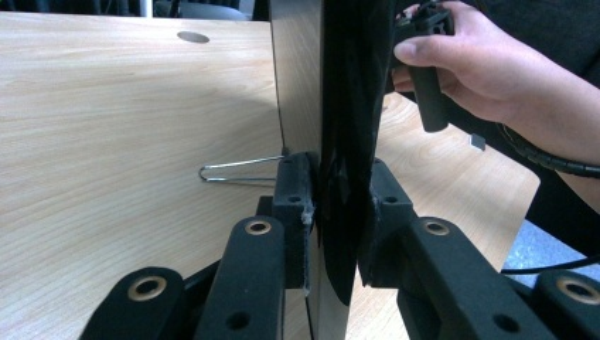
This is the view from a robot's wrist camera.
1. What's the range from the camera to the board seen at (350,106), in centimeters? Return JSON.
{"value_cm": 6.8}
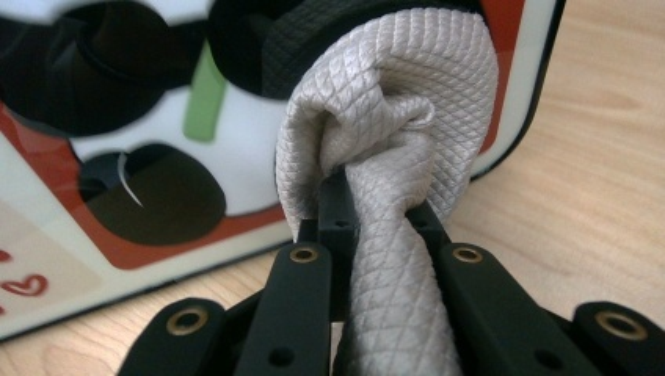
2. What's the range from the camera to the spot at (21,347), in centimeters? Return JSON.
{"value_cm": 13.1}
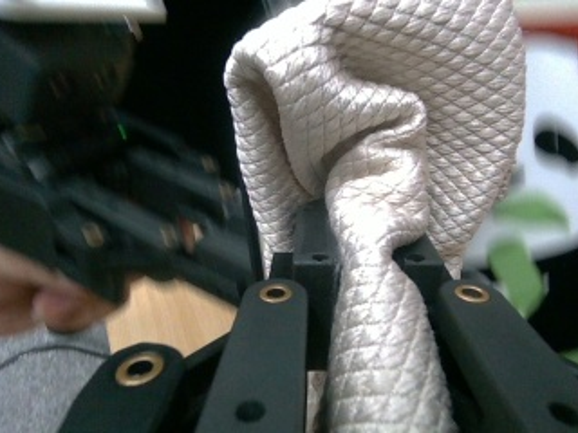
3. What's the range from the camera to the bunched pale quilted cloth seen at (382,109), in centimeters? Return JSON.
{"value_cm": 8.3}
